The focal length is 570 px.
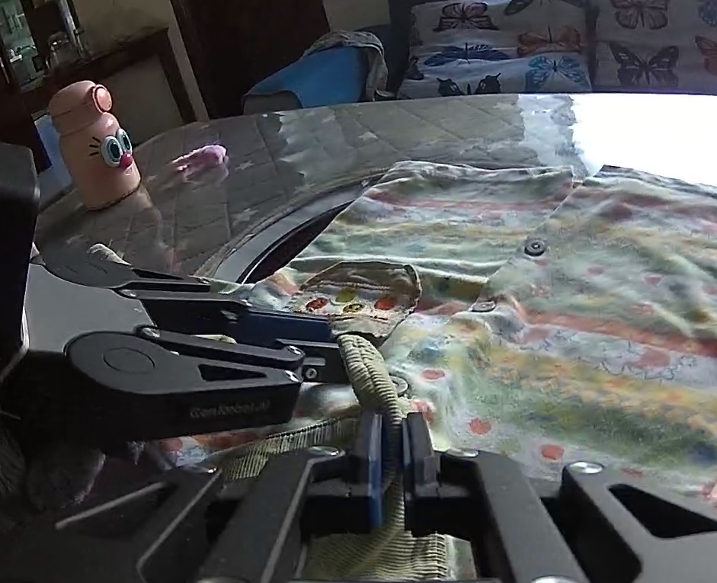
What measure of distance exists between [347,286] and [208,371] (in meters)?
0.176

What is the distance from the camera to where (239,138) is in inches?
28.67

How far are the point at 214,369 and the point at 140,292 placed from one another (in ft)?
0.242

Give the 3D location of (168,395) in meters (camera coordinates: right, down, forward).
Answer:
(-0.062, 0.034, 0.175)

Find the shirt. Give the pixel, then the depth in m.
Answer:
(580, 311), 0.287 m

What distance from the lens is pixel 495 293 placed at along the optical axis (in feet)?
1.040

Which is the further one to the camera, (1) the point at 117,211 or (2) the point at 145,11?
(2) the point at 145,11

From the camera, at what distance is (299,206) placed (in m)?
0.497

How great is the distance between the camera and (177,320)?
0.262 m

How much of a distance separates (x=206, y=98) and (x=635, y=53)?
7.054 feet

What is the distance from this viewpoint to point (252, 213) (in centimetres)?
50.8

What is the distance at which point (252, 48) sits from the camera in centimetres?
274.6

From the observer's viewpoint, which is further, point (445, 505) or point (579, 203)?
point (579, 203)

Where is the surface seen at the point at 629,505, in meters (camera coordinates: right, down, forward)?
(0.042, 0.034, 0.077)

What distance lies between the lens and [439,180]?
1.521ft

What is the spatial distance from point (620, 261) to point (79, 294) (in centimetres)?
29.0

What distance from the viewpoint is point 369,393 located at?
6.59 inches

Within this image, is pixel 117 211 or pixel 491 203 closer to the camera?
pixel 491 203
